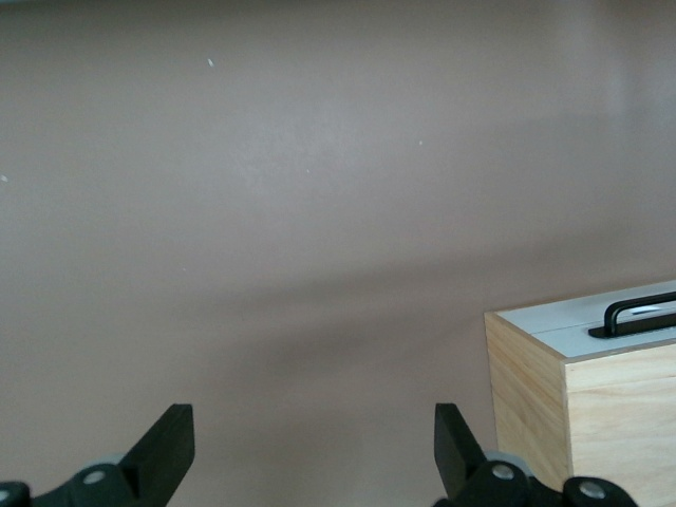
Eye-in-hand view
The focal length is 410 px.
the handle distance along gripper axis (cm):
29.1
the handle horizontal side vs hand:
right
